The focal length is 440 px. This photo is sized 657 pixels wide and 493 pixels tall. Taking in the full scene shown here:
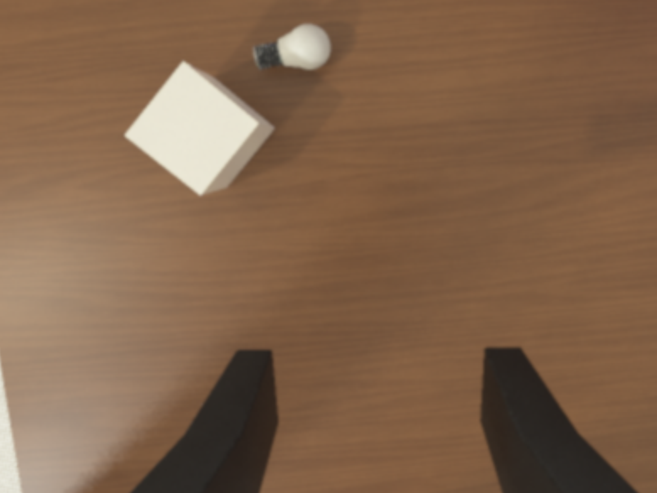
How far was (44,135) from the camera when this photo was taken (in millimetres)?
257

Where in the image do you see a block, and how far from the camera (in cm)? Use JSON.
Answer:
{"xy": [200, 130], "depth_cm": 20.8}

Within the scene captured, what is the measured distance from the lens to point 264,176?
0.255 metres

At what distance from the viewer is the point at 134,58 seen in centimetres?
24.4

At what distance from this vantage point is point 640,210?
0.812 ft

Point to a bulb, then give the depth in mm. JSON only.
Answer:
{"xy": [294, 49], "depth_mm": 219}

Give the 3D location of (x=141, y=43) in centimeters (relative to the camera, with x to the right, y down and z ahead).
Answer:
(-10.4, -11.6, 24.2)

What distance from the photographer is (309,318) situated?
0.273m

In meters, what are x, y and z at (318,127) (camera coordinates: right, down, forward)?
(-0.005, -0.071, 0.247)

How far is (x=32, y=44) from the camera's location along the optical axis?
0.807ft

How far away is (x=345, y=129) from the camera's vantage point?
0.247 m

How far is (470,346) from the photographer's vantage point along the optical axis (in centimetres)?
27.2
